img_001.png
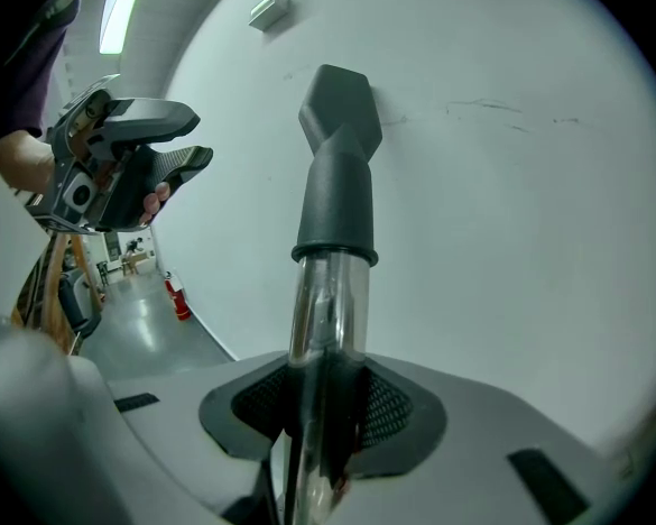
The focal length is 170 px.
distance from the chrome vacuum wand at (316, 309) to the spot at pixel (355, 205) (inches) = 2.2
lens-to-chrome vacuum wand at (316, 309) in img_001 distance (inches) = 3.0
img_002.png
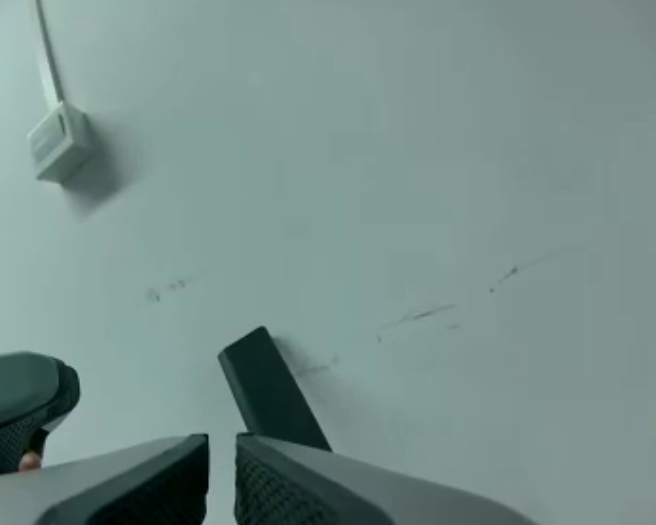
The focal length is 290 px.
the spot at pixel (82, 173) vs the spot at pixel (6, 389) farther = spot at pixel (82, 173)
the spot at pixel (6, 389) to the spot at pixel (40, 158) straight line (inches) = 15.3
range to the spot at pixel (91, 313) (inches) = 11.8
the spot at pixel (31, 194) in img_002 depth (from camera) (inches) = 11.7
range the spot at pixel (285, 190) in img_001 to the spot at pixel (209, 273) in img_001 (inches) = 20.3
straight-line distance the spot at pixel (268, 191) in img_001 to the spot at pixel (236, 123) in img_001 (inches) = 8.8
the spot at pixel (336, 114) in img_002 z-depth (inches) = 12.4
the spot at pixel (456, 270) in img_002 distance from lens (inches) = 12.5
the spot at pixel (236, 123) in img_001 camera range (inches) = 12.0
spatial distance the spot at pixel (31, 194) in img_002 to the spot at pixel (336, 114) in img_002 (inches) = 19.1
